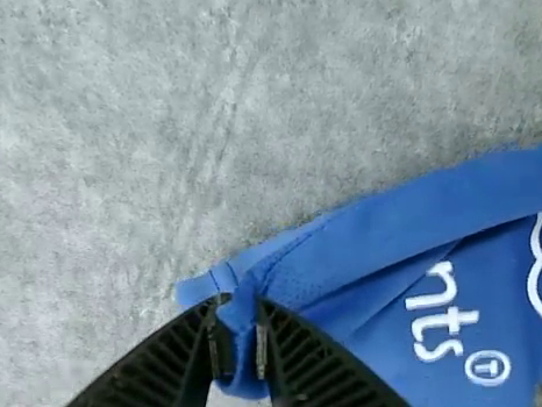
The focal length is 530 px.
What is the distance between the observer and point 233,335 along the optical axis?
0.381ft

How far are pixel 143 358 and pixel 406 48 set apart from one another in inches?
4.88

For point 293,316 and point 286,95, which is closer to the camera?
point 293,316

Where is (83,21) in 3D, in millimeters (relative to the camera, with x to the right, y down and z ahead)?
(-62, -60, 178)

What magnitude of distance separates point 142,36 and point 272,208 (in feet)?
0.233

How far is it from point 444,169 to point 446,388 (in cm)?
7.4

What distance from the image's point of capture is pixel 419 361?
17.6 cm

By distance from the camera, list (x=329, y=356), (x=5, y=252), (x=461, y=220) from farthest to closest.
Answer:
(x=5, y=252), (x=461, y=220), (x=329, y=356)

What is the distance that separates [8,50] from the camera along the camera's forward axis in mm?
182

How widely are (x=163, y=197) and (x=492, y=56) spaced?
4.61 inches

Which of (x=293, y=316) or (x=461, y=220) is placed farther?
(x=461, y=220)

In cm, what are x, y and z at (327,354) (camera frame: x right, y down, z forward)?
(1.1, 3.0, 10.4)

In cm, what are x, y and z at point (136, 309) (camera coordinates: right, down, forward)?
(-5.1, 4.0, 19.8)

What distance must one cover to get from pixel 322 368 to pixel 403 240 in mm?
69

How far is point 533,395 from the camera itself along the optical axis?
0.586 feet

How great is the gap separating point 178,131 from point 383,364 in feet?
0.343

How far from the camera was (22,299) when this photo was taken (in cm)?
20.1

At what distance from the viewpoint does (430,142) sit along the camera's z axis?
0.176 metres

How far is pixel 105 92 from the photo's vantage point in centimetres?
18.0

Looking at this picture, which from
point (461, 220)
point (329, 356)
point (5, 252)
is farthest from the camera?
point (5, 252)

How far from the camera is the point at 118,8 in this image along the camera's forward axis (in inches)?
6.87

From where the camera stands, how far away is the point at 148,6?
0.172 meters

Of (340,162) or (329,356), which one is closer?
(329,356)
